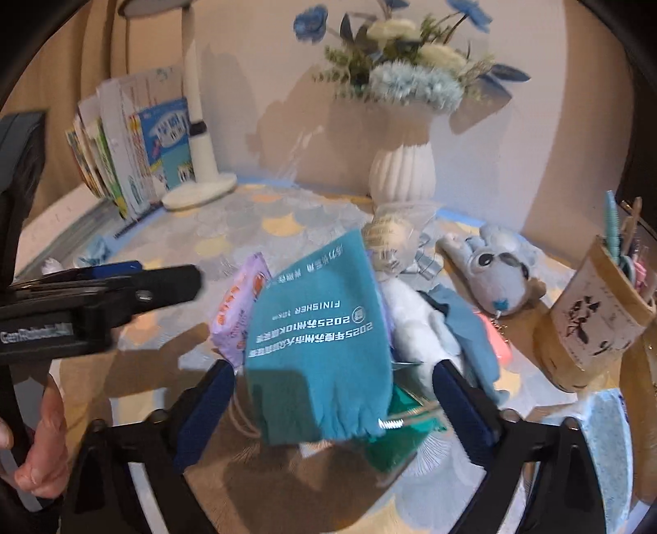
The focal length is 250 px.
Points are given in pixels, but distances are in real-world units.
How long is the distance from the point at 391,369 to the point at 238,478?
0.119 m

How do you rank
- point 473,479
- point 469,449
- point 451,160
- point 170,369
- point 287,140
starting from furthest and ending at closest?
point 287,140
point 451,160
point 170,369
point 473,479
point 469,449

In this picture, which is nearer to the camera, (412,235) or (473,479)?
(473,479)

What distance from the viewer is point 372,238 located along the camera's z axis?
0.234 meters

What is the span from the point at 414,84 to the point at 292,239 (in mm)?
227

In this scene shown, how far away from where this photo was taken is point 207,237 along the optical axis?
0.975 feet

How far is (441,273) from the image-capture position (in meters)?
0.253

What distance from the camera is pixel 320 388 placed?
12.3 centimetres

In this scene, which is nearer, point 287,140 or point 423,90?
point 423,90

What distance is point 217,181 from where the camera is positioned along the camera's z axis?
0.415 meters

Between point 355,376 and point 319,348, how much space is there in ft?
0.086

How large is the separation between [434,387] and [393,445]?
0.044 metres

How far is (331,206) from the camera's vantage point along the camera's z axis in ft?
1.125

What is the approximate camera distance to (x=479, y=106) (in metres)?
0.244

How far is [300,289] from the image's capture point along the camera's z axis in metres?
0.165

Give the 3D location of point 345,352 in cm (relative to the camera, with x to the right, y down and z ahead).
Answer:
(0.7, 3.3, 13.3)

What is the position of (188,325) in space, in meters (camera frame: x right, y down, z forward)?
(-0.129, 0.031, 0.202)

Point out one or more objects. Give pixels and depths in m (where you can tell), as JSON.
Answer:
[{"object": "teal drawstring bag", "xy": [320, 349], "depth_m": 0.136}, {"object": "white plush", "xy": [415, 329], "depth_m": 0.137}, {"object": "brown pen holder", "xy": [591, 325]}, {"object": "blue cloth", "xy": [472, 337], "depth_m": 0.139}, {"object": "grey-blue plush toy", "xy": [497, 270], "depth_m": 0.194}, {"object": "lilac tissue pack", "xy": [236, 308], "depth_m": 0.168}]
